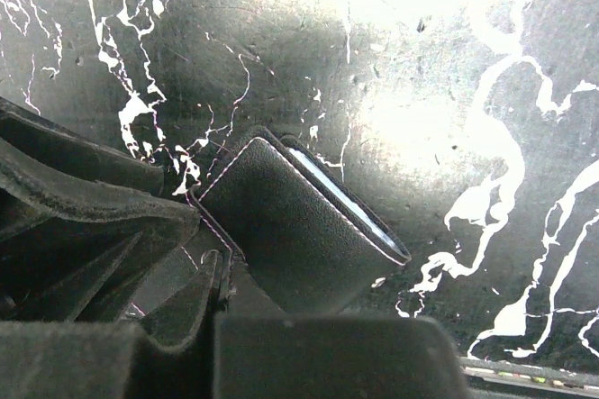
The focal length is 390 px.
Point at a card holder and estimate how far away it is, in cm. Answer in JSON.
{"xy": [318, 246], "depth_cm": 15.0}
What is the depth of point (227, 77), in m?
0.147
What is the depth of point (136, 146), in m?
0.165
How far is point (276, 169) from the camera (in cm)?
14.3
